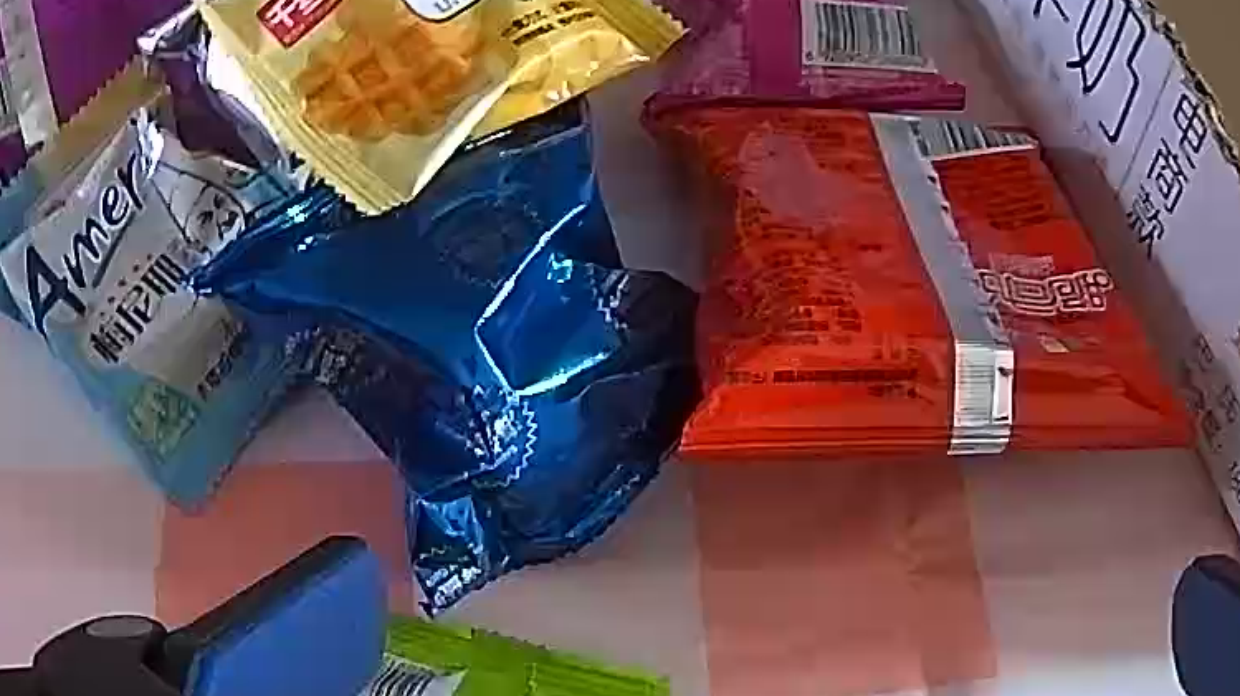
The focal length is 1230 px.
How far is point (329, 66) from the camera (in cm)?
22.0
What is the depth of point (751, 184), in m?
0.234
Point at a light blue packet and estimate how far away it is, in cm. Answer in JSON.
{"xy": [126, 300], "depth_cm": 23.7}
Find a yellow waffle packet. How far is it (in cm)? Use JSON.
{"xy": [429, 42], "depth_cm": 22.3}
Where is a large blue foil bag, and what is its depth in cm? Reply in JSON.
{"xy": [485, 333], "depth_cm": 19.9}
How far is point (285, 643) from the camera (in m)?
0.099
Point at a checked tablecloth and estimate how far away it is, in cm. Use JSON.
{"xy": [848, 579], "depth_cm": 23.3}
